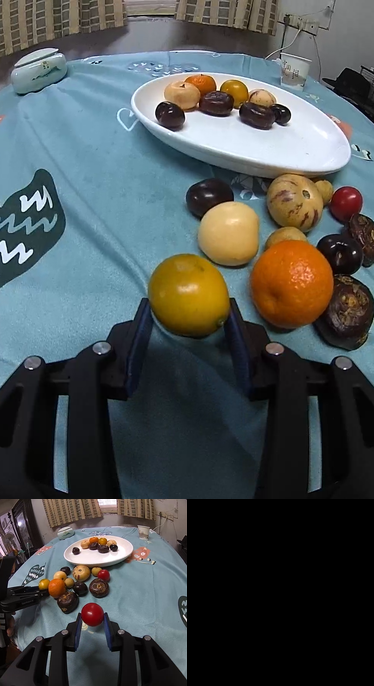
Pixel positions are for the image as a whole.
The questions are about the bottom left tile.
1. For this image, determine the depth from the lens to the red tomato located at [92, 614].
Approximately 10.6 cm.
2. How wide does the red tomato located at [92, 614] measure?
3.0 cm
